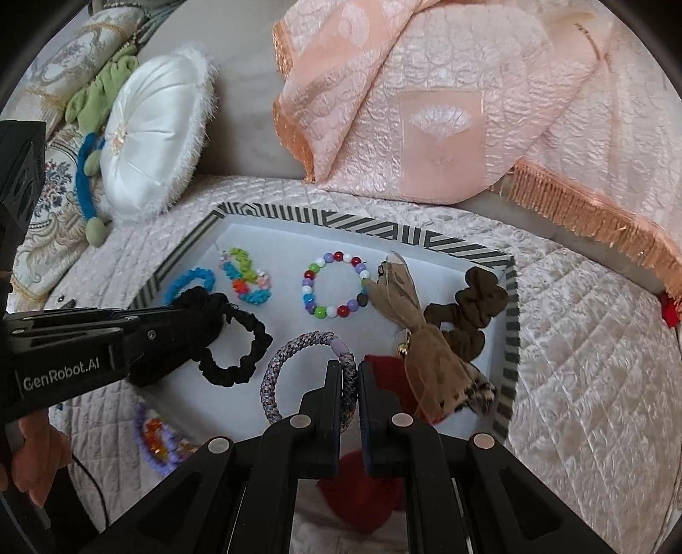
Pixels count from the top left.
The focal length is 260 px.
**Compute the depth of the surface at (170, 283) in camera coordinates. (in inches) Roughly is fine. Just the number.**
10

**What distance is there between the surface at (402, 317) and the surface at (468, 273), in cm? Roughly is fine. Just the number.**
6

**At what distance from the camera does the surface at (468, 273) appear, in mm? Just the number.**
178

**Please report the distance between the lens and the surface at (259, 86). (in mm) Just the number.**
303

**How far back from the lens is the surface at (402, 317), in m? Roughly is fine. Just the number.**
0.18

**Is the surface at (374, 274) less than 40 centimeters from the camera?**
yes

